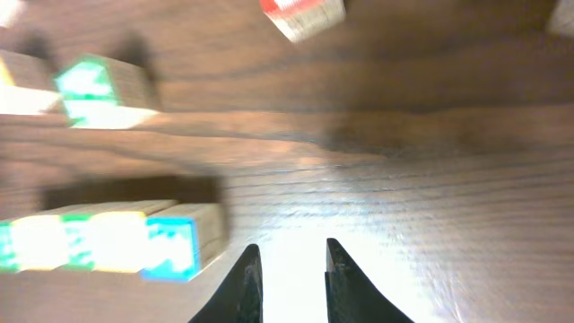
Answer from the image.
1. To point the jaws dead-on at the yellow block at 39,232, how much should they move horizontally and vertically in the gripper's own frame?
left 14.5 cm, down 3.8 cm
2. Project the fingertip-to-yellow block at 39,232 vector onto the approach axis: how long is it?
6.4 cm
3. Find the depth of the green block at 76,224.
16.0 cm
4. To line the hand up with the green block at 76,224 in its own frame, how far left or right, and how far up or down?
left 11.6 cm, down 2.8 cm
